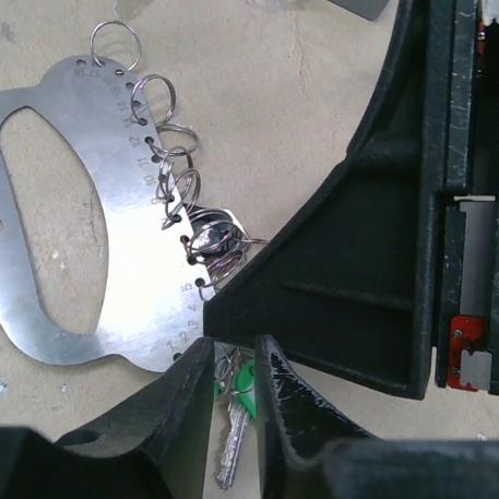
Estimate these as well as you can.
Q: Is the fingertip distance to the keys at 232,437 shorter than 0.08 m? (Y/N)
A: Y
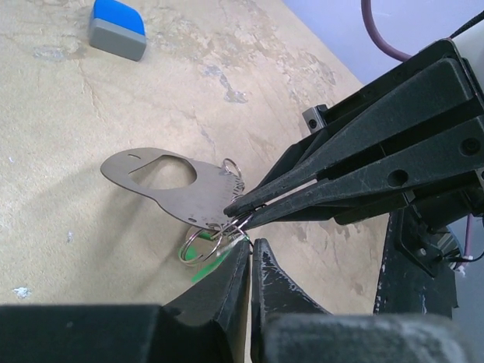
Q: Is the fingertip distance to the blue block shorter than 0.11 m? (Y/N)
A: N
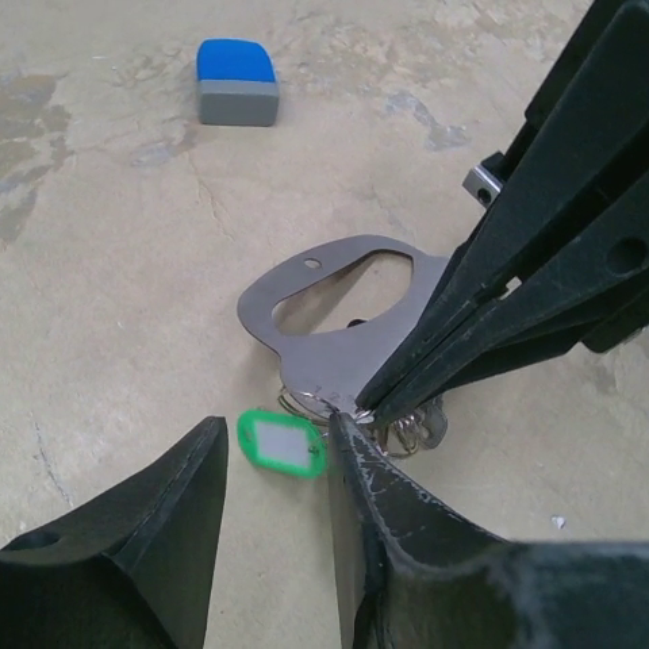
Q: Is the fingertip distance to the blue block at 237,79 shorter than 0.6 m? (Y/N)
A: Y
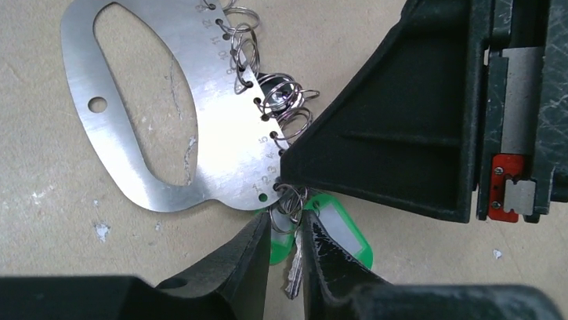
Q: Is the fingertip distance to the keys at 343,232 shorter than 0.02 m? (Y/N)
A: N
